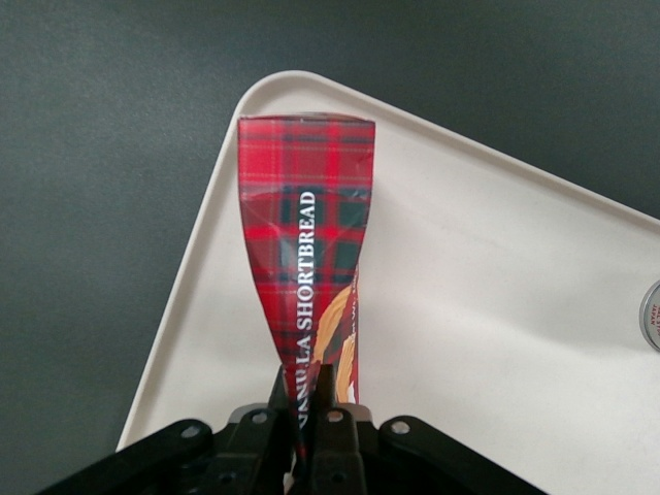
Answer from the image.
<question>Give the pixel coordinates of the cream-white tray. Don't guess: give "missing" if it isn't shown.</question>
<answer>x=495, y=309</answer>
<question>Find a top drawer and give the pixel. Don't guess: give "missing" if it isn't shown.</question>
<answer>missing</answer>
